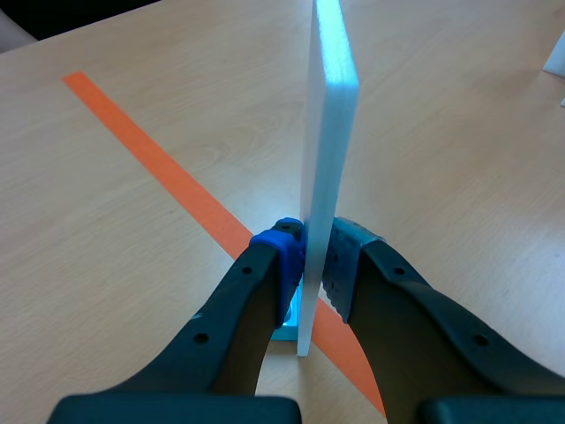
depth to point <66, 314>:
191 millimeters
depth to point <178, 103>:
306 millimeters
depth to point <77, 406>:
44 millimeters
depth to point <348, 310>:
105 millimeters
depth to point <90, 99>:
312 millimeters
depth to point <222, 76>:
330 millimeters
